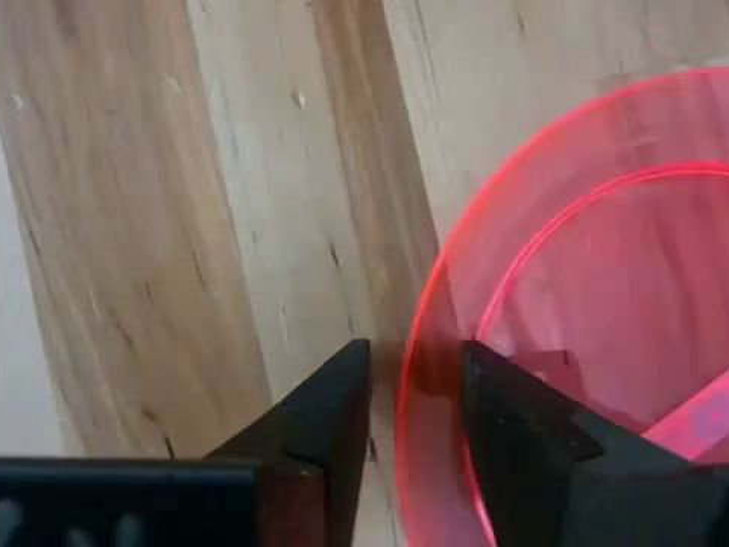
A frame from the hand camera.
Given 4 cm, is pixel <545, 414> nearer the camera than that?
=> no
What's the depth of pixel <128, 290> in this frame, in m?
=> Around 0.108 m.
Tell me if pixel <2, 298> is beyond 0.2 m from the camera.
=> no
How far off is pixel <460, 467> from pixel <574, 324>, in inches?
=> 1.7 in
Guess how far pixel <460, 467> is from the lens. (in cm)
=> I'd say 11.2 cm.
